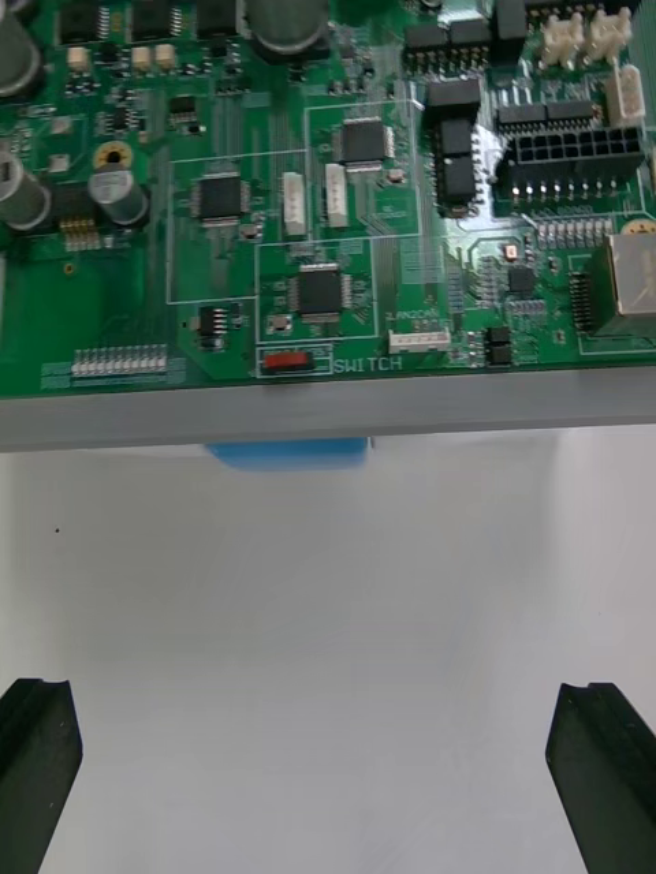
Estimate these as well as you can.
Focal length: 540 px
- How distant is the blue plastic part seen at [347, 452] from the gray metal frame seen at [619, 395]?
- 7.4 cm
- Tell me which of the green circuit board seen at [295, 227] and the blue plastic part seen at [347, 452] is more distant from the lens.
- The blue plastic part
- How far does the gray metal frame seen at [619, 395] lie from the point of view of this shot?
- 11.0 cm
